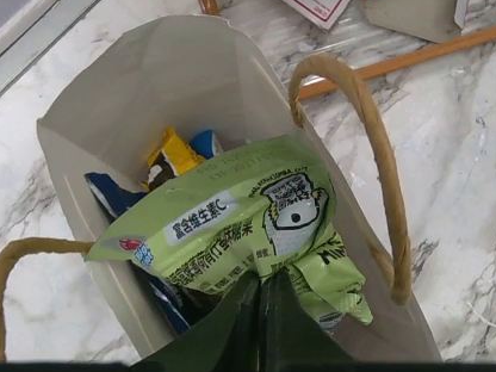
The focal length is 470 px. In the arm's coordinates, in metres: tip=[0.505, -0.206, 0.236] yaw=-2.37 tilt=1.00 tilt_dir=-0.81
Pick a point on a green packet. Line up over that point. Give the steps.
Green packet: pixel (253, 208)
Where the gripper would land: (270, 281)
Gap right in the picture ~ -0.002 m
Gap up in the picture ~ 0.022 m
Picture right, in the arm's axes = (cos(yaw), sin(yaw)) = (cos(-2.37), sin(-2.37)) = (-0.717, -0.697)
Picture up, in the arm's axes = (-sin(yaw), cos(yaw)) = (0.697, -0.717)
Move = gap right * picture right + gap up * picture up = -0.002 * (-0.717, -0.697) + 0.022 * (0.697, -0.717) = (0.017, -0.014) m
Target = tip + move = (0.505, -0.206) + (0.017, -0.014) = (0.522, -0.220) m
Distance to move = sqrt(0.017**2 + (-0.014)**2) = 0.022 m
Lined up already (within 0.02 m)? 0.022 >= 0.02, so no
